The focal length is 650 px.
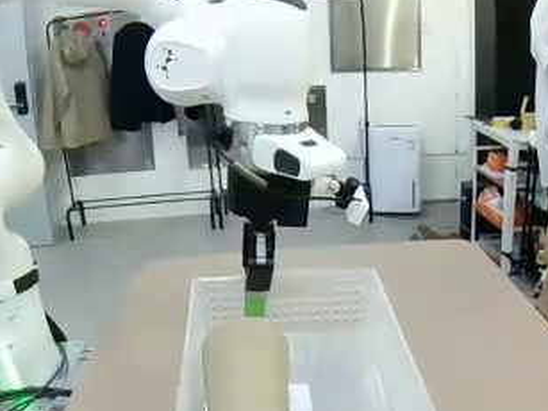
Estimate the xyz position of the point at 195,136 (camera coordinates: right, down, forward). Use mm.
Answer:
(-516, -461, 4263)

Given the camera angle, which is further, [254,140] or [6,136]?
[6,136]

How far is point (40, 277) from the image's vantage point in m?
3.475

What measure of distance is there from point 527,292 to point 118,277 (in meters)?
2.089

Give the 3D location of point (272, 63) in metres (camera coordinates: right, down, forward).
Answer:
(-0.002, -0.135, 0.605)

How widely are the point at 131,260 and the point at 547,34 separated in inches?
100.64

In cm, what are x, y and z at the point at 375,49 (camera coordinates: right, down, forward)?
(65.0, -102.9, 411.6)

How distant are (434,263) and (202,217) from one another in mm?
3430

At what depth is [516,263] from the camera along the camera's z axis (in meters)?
3.003

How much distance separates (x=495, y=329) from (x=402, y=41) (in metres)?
3.591

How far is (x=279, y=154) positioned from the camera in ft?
2.029

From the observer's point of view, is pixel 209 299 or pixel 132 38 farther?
pixel 132 38

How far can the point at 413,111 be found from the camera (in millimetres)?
4211

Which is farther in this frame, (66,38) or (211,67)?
(66,38)

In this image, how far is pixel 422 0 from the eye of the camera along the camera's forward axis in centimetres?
403.7

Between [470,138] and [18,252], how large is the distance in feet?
12.414

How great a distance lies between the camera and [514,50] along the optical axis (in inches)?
160.67

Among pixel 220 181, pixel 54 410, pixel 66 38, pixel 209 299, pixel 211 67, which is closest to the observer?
pixel 211 67

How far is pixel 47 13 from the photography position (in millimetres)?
3925

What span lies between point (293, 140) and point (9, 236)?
1.662 feet

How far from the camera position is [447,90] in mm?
4178

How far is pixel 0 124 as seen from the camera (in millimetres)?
896

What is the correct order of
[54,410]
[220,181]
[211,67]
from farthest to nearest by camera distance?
[220,181], [54,410], [211,67]
